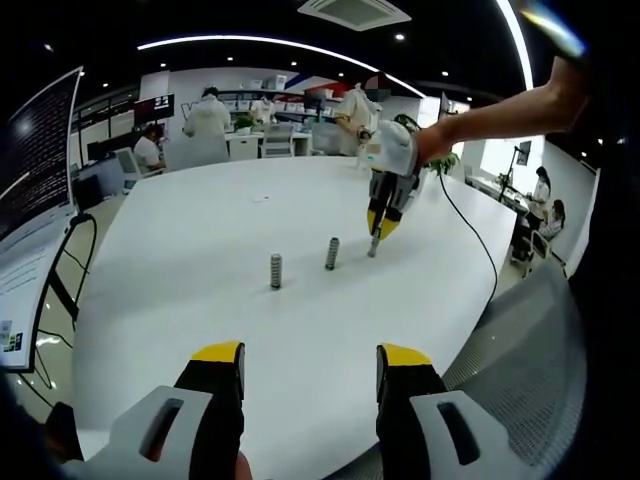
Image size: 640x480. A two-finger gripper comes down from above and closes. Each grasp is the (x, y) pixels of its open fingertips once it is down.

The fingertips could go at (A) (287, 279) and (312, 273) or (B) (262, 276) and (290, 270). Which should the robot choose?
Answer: B

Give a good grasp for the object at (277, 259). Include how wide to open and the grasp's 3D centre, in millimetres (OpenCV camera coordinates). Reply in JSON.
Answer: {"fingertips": [[258, 275], [293, 270]], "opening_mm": 51, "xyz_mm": [-55, 33, 295]}

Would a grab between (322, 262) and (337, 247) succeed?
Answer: Yes

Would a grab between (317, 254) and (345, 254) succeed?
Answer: Yes

